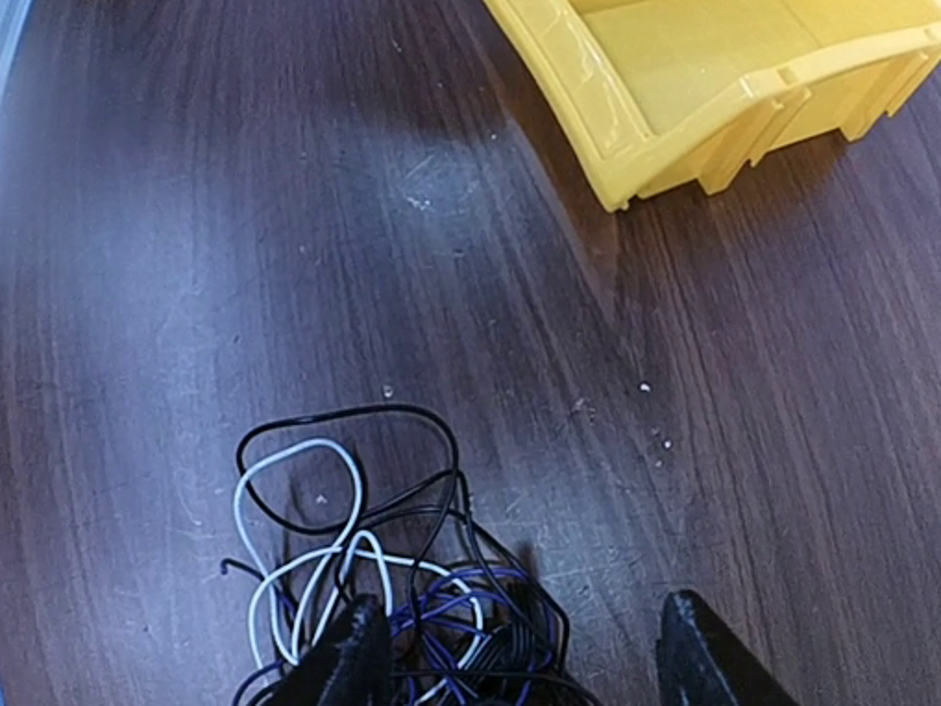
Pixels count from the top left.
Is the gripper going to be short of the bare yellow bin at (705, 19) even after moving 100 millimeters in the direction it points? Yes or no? Yes
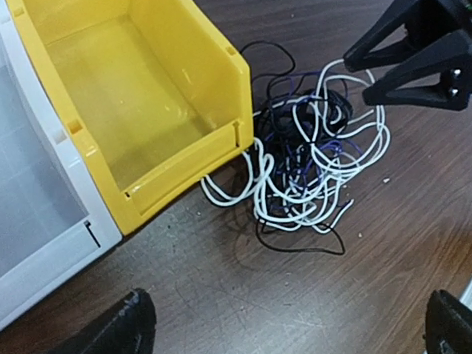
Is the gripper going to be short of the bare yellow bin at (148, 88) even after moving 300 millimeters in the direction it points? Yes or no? No
